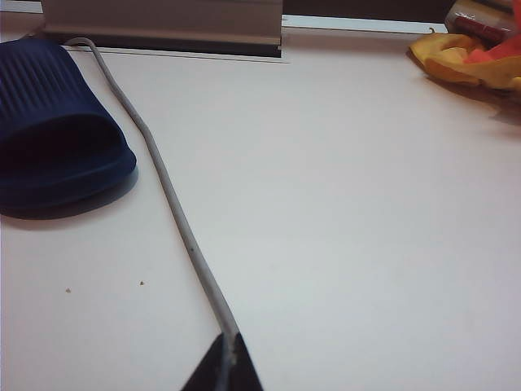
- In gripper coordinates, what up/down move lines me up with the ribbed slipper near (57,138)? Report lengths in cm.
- In the end effector's frame, the vertical correction needed to align with the ribbed slipper near (57,138) is 3.4 centimeters down.
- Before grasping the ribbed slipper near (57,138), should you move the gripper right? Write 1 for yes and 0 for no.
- 0
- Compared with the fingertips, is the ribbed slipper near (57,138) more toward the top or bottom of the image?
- The ribbed slipper near (57,138) is closer to the top edge than the fingertips.
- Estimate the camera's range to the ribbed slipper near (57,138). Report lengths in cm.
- Measured from the camera, the ribbed slipper near (57,138) is 29.2 centimeters away.
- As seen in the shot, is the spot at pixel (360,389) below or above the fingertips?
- In the shot, the spot at pixel (360,389) is below the fingertips.
